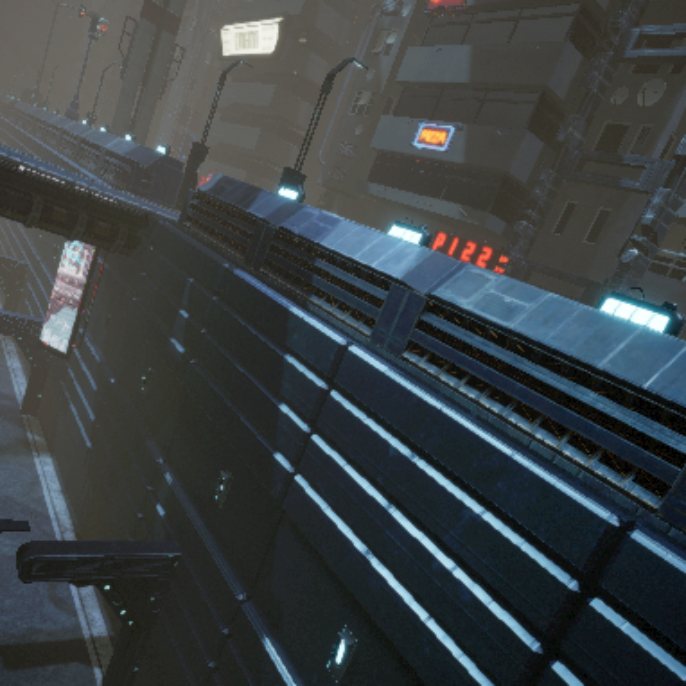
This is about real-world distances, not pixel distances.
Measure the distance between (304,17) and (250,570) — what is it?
39.8 metres

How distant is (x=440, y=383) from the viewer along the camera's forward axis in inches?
376

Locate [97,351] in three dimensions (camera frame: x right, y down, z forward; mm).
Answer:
(-9962, 495, 23714)

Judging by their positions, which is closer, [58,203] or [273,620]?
[273,620]

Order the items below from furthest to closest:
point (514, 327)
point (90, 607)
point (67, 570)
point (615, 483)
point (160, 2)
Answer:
point (160, 2) → point (90, 607) → point (67, 570) → point (514, 327) → point (615, 483)

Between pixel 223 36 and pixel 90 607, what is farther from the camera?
pixel 223 36

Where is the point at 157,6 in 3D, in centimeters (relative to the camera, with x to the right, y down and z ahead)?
(-1115, -1984, 3780)

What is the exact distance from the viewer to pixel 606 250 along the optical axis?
69.2 ft

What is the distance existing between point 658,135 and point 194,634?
21502 millimetres

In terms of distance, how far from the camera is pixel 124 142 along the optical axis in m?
28.9

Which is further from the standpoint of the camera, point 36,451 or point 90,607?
point 36,451

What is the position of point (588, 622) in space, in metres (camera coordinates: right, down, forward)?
(2.85, 3.26, 6.25)

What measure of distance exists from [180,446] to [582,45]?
19738 millimetres

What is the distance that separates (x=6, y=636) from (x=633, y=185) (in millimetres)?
23221

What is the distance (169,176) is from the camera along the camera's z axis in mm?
25873

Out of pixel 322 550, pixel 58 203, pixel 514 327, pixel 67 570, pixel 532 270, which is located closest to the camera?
pixel 514 327

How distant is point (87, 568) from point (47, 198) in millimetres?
12431

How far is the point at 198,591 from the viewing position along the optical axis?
43.3ft

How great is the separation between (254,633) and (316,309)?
272 inches

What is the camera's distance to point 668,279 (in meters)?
19.1

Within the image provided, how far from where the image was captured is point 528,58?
72.6ft

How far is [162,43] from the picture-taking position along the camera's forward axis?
38611 millimetres

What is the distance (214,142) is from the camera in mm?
48753
